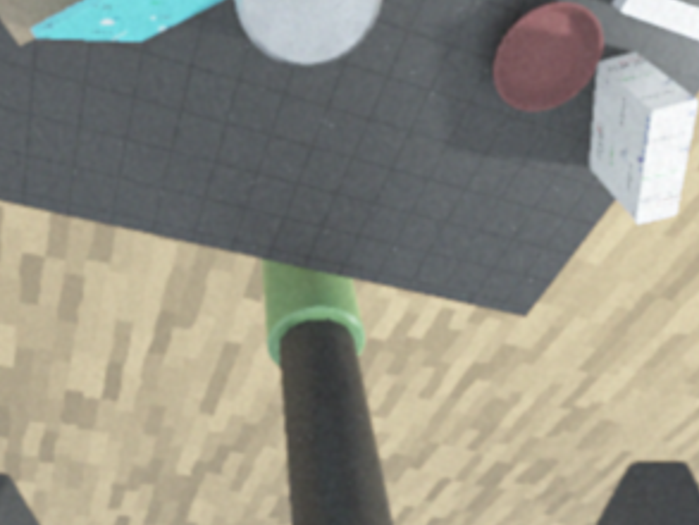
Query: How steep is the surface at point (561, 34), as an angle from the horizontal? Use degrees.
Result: 0
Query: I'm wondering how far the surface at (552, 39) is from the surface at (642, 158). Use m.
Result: 0.10
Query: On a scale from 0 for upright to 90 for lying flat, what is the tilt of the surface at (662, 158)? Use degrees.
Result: 90
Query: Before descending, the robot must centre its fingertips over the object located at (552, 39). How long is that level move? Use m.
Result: 0.20
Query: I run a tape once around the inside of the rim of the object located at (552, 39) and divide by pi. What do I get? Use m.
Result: 0.07
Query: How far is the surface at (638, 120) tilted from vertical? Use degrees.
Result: 0
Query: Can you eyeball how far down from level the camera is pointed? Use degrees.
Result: 51
